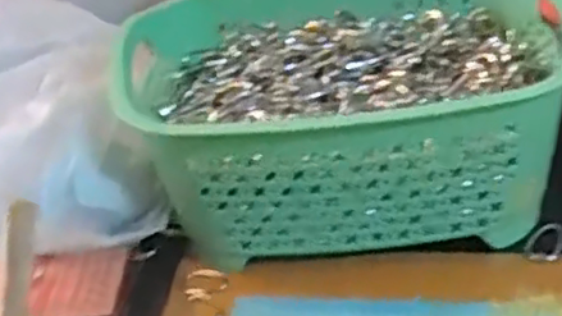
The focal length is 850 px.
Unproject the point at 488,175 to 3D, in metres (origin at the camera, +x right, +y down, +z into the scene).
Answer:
(0.117, 0.010, 0.472)

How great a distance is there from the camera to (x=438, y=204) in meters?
0.483

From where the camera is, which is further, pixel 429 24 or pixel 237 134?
pixel 429 24

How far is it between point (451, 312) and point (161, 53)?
0.262 meters

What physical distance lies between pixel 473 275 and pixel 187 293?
0.172 m

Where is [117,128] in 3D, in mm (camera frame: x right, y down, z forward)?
(-97, -17, 505)

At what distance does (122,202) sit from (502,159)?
0.756ft

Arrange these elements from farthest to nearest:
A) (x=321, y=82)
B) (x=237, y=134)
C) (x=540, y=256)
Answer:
(x=321, y=82) → (x=540, y=256) → (x=237, y=134)

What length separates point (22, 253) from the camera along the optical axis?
304mm

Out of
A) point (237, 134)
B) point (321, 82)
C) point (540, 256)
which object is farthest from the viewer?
point (321, 82)

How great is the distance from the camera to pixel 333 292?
1.637 ft

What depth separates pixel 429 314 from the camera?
1.559 ft

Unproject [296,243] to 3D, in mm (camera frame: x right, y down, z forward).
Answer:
(9, 51, 505)

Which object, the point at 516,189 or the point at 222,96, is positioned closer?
the point at 516,189

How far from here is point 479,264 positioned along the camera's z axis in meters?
0.506

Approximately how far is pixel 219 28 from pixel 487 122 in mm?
231

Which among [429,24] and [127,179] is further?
[429,24]

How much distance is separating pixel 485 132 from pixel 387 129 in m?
0.056

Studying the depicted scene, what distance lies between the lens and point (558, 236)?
1.677 feet

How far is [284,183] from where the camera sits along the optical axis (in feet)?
1.543

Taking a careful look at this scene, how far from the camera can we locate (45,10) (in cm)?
61.8

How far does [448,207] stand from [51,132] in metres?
0.232

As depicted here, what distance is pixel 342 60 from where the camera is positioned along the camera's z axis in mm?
574
